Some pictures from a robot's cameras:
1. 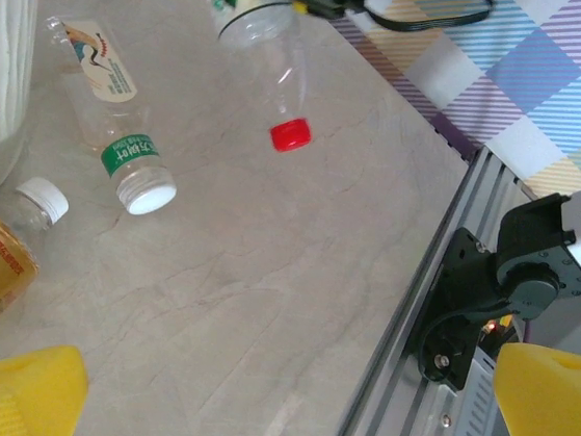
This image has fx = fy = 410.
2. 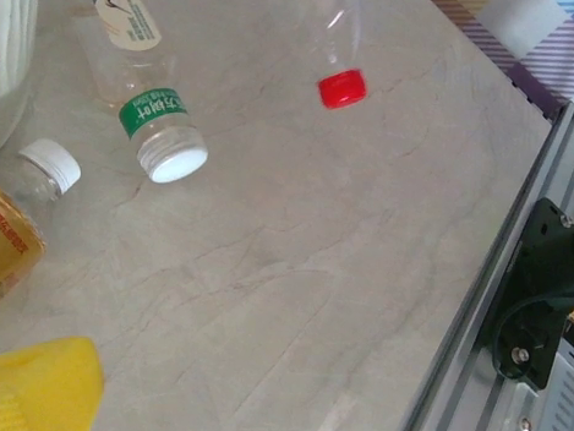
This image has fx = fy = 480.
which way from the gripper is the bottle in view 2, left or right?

Left.

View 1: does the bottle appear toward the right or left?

Left.

